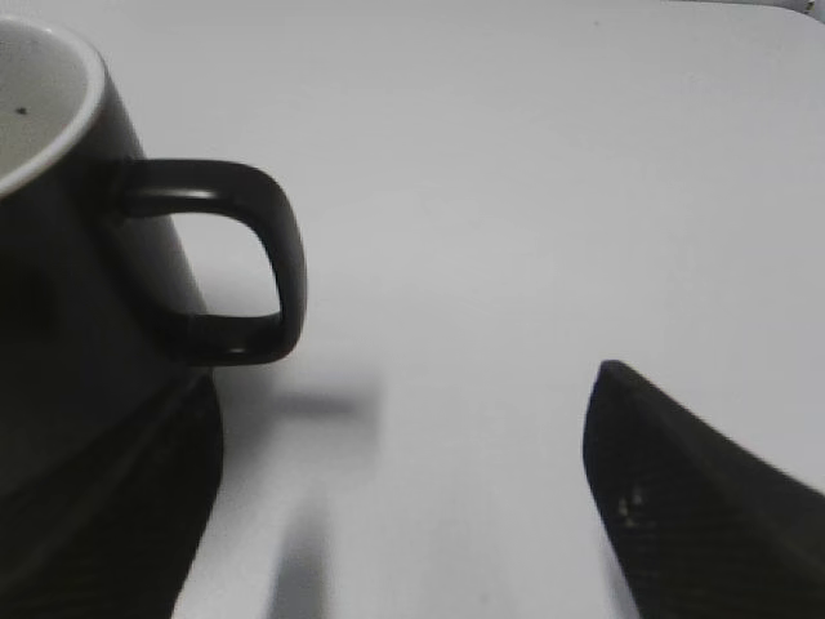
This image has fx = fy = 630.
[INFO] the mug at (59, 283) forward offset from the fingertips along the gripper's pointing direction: 0.2in
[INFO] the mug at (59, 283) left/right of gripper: left
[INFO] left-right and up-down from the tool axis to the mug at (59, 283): 2.4in to the left, 1.1in up
